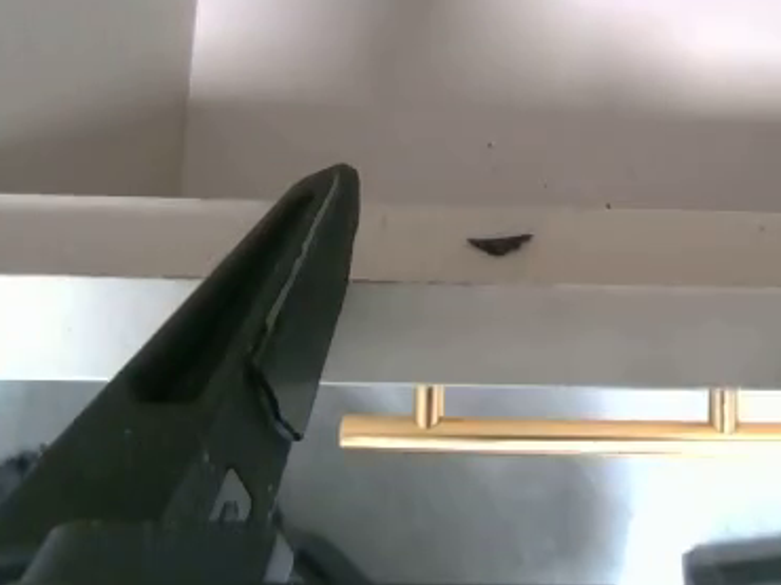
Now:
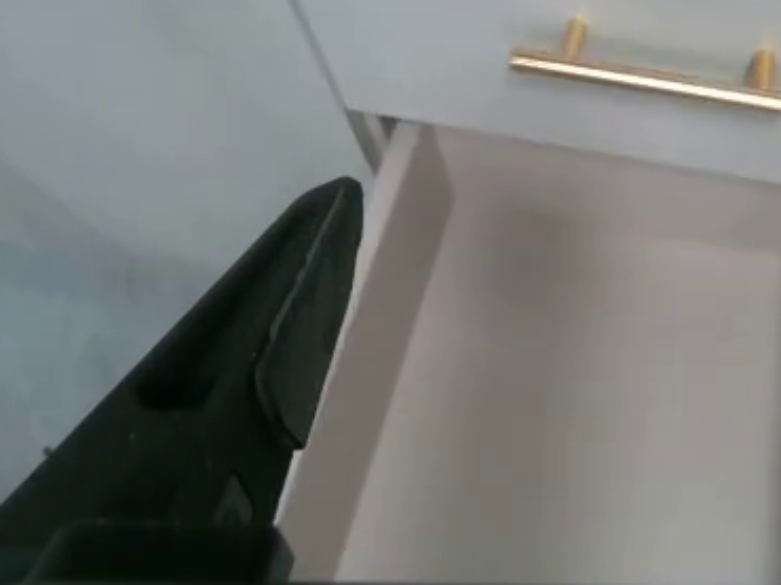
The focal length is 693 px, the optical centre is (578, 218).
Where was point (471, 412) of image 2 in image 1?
[337, 120]
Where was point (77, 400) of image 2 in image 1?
out of view
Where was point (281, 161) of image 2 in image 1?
out of view
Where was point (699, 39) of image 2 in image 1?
out of view
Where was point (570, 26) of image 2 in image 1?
out of view
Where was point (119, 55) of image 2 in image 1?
out of view
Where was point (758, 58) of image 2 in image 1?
out of view
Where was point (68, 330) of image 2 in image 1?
out of view
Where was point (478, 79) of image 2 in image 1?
out of view
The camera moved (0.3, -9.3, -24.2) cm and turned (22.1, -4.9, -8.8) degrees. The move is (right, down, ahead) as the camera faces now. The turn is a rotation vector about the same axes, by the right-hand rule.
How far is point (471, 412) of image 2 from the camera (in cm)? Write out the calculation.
Same point in image 1: (337, 120)
Lens distortion: small
Corrected for the turn = (337, 120) rotated by (-22.1, 4.9, 8.8) degrees = (397, 358)
Disparity in x = 397 - 471 = -74 px
Pixels from centre = 397 - 578 = -181 px
Depth = (focal length * move right - pixels from centre * move ahead) / disparity = (693 * 0.3 - (-181) * (-24.2)) / (-74) = (207.9 - 4380.2) / (-74) = -4172.3 / (-74) = 56.4 cm
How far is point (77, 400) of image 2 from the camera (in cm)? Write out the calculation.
Same point in image 1: out of view, so can't triangulate
Depth: about 91.9 cm
